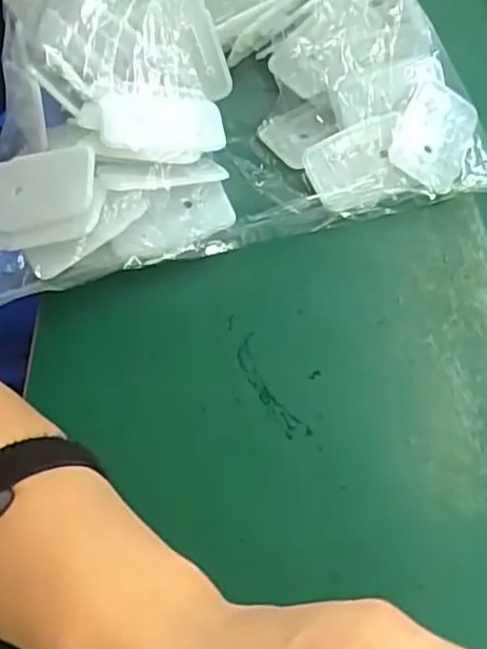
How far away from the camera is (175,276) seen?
1.135 feet

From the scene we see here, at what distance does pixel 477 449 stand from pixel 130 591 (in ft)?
0.539

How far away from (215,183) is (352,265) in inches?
3.49

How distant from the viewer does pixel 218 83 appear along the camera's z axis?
1.273 ft

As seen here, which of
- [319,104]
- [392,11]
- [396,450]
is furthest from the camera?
[319,104]

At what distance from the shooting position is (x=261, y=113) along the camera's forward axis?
1.313 feet

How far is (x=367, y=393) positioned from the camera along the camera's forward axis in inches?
12.48

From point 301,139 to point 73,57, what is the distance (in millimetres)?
141

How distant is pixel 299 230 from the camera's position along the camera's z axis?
14.06 inches

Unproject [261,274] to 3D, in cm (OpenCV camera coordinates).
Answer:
(1.0, -2.7, 35.0)

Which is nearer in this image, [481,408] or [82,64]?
[481,408]

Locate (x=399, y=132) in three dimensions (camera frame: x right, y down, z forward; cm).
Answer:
(8.6, -10.6, 34.8)

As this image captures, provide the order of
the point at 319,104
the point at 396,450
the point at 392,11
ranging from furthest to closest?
the point at 319,104
the point at 392,11
the point at 396,450

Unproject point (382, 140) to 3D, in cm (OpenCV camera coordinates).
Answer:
(7.7, -10.2, 35.0)

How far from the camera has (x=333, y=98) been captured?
0.355 m

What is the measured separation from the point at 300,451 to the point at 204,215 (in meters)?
0.136

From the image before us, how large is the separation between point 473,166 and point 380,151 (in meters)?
0.055

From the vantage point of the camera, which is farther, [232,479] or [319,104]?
[319,104]

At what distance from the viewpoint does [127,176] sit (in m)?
0.340

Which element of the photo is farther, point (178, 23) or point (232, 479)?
point (178, 23)

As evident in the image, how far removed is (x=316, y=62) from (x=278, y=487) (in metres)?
0.229

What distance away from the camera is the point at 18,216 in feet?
1.155

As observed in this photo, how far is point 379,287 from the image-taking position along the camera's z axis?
1.113 ft
